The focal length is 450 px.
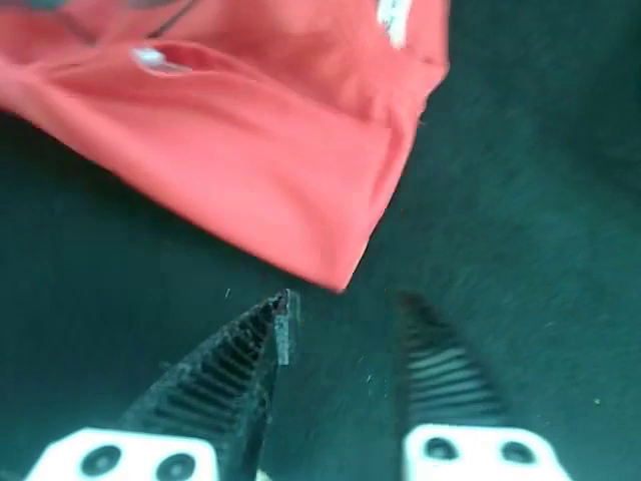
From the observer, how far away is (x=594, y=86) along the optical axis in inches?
7.76

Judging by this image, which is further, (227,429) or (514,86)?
(514,86)

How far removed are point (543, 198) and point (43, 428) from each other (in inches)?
9.92

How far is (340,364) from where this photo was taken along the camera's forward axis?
213mm

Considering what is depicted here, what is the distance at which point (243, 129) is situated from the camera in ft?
0.582

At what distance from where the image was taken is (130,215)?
19.8 centimetres

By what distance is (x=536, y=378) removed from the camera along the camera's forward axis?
21.9 cm

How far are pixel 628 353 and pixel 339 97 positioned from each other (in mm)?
184

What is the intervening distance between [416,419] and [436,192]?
134 mm

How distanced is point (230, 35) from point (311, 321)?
0.124m

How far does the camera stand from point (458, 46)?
192mm

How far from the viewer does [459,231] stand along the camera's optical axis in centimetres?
20.5

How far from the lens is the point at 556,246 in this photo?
208 mm

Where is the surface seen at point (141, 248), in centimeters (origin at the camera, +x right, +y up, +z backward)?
(-7.6, -0.6, -20.0)

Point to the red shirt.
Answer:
(251,170)

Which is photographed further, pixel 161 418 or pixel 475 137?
pixel 475 137

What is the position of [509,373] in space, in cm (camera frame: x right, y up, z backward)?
(9.3, -6.7, -21.8)

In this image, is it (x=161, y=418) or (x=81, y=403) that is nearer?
(x=161, y=418)
